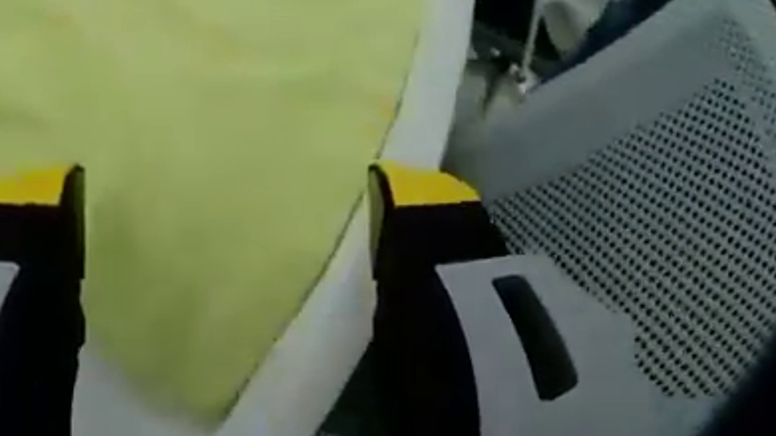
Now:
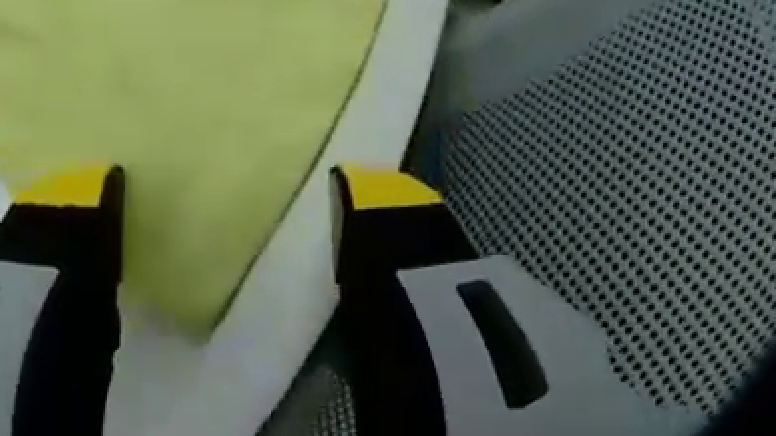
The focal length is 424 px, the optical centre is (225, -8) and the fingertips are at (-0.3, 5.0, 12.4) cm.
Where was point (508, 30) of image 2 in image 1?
[519, 131]
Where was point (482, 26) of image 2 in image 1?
[495, 125]
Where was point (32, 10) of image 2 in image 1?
[42, 91]
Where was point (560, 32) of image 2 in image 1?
[570, 136]
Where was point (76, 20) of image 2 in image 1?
[89, 114]
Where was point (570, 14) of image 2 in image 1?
[580, 118]
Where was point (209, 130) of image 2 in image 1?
[223, 233]
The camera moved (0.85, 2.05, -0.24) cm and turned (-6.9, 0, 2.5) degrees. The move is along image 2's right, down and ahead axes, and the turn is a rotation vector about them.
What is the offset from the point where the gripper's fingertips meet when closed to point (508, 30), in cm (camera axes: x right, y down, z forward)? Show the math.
Same point in image 1: (519, 131)
Lens distortion: too large to triangulate
Estimated depth ≈ 16.9 cm
Right of the camera ≈ 13.5 cm
Down from the camera ≈ 1.8 cm
From the fingertips = (right, down, depth) − fingertips = (13.5, 1.8, 16.9) − (-0.3, 5.0, 12.4) = (13.8, -3.2, 4.5) cm
Between the fingers? no
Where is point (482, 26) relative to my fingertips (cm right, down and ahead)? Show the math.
Same point in image 1: (495, 125)
Lens distortion: too large to triangulate
Estimated depth ≈ 18.8 cm
Right of the camera ≈ 13.2 cm
Down from the camera ≈ 1.8 cm
From the fingertips = (right, down, depth) − fingertips = (13.2, 1.8, 18.8) − (-0.3, 5.0, 12.4) = (13.5, -3.2, 6.4) cm
Between the fingers? no
